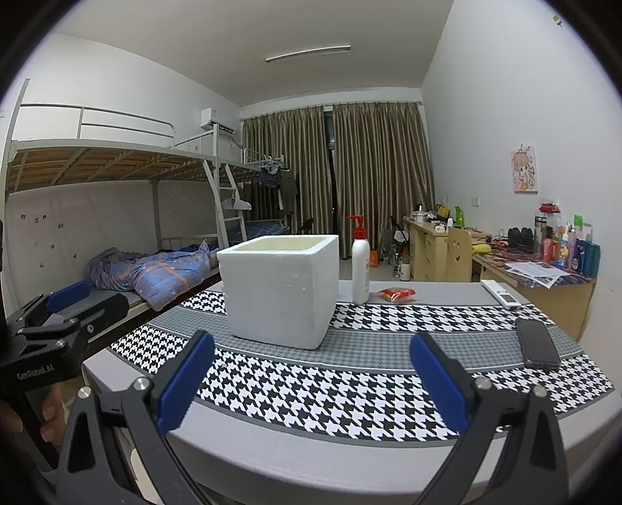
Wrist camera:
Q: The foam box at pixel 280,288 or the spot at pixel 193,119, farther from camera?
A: The spot at pixel 193,119 is further.
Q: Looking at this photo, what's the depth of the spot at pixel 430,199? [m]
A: Maybe 3.427 metres.
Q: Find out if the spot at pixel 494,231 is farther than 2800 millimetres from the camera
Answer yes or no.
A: No
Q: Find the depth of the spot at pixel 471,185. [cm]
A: That's 192.0 centimetres.
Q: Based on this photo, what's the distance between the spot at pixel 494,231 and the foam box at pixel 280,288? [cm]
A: The distance is about 198.8 centimetres.
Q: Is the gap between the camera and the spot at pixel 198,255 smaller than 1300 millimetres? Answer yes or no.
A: No
